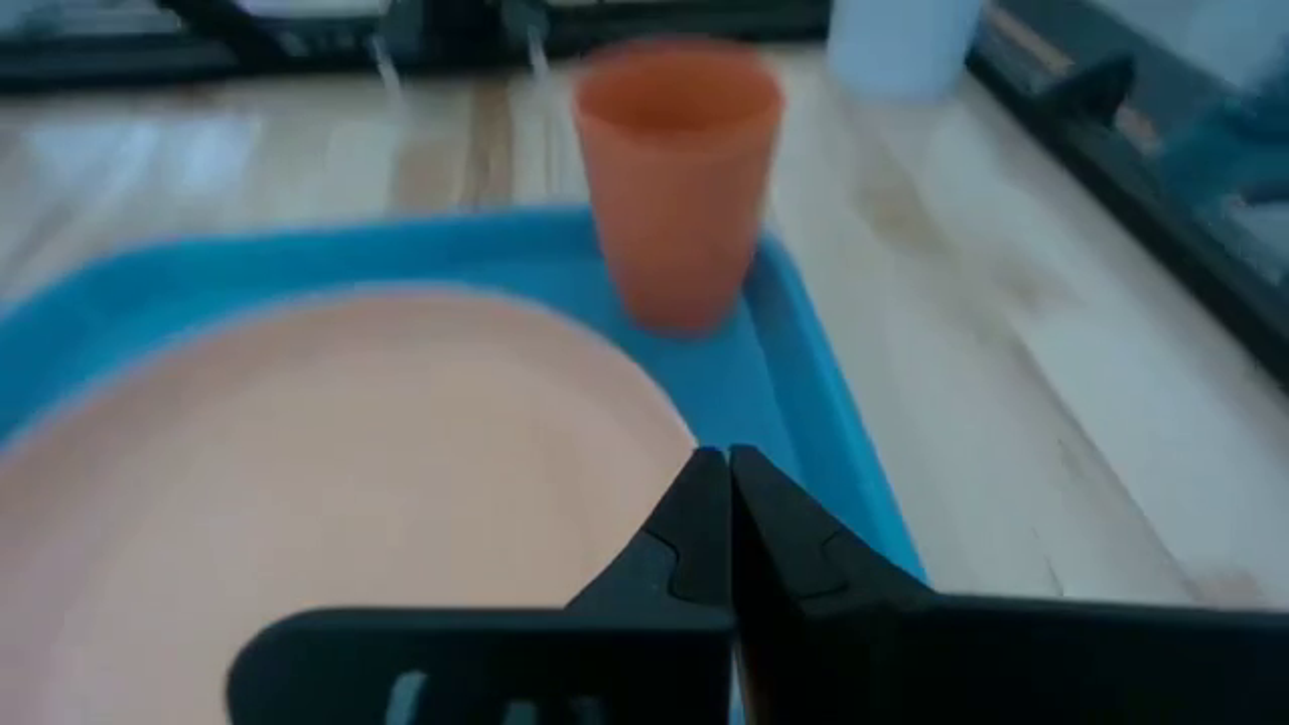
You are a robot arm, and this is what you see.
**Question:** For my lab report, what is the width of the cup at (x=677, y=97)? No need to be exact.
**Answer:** ~7 cm

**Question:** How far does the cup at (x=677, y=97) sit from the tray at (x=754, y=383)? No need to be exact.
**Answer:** ~12 cm

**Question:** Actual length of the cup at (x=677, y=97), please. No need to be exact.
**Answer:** ~12 cm

